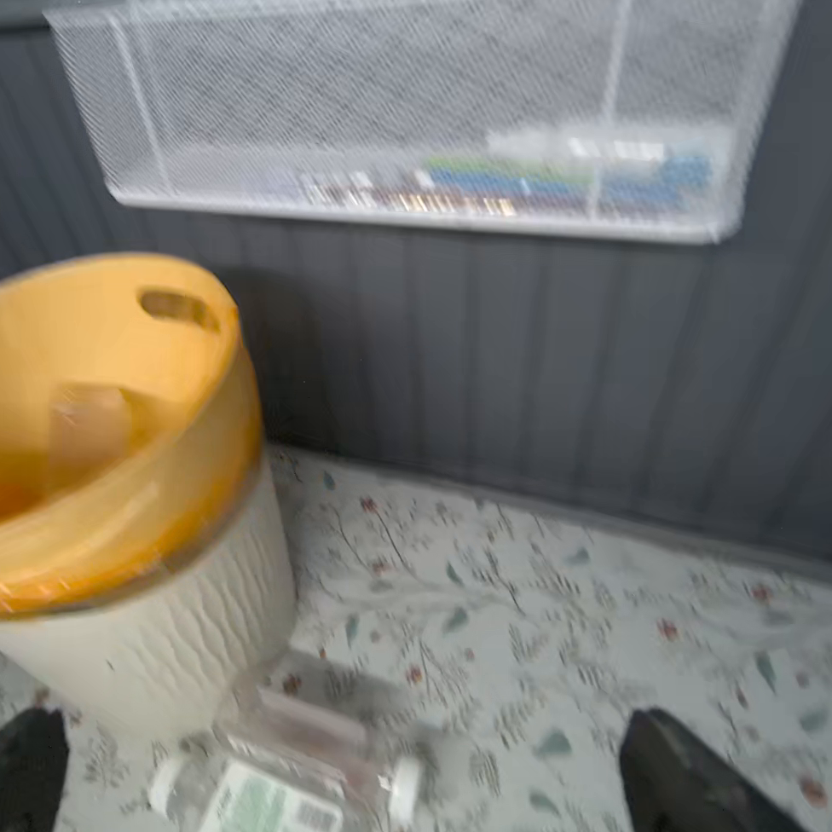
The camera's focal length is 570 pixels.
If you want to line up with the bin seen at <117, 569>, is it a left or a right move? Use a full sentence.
To line up with the bin seen at <117, 569>, the gripper must shift left.
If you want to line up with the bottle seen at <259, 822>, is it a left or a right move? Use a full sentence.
To line up with the bottle seen at <259, 822>, the gripper must shift left.
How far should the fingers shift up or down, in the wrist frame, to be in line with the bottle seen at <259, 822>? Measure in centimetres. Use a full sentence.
Seen from the wrist camera, the bottle seen at <259, 822> sits off the gripper axis vertically, at 32.7 cm down.
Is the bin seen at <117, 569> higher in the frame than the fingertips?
Yes.
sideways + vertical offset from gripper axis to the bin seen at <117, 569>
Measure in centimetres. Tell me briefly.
Move the gripper 13.0 cm left and 12.4 cm down.
